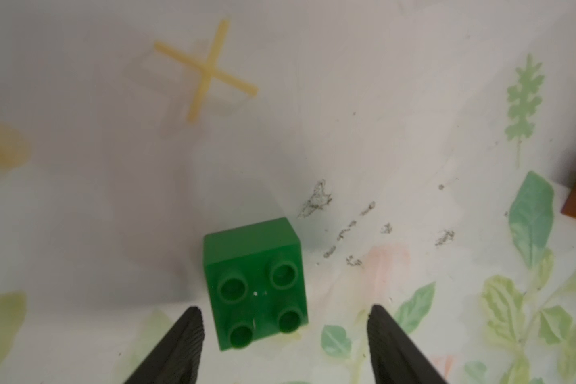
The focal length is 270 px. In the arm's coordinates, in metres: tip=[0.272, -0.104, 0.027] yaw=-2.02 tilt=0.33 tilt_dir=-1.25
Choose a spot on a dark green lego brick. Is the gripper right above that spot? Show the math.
Dark green lego brick: pixel (254, 282)
Spot straight below the gripper: (288, 323)
Offset right in the image ≈ -0.012 m
Offset up in the image ≈ 0.018 m
Image right, in the arm's axes = (cos(yaw), sin(yaw)) = (cos(-2.02), sin(-2.02)) = (-0.434, -0.901)
Image up, in the arm's axes = (-sin(yaw), cos(yaw)) = (0.901, -0.434)
Move = offset right × image right + offset up × image up = -0.012 × (-0.434, -0.901) + 0.018 × (0.901, -0.434) = (0.021, 0.003) m
New position = tip + move = (0.272, -0.104) + (0.021, 0.003) = (0.293, -0.101) m
Length of the move = √(0.021² + 0.003²) = 0.021 m
Lined up (within 0.02 m)? 0.021 ≥ 0.02, so no
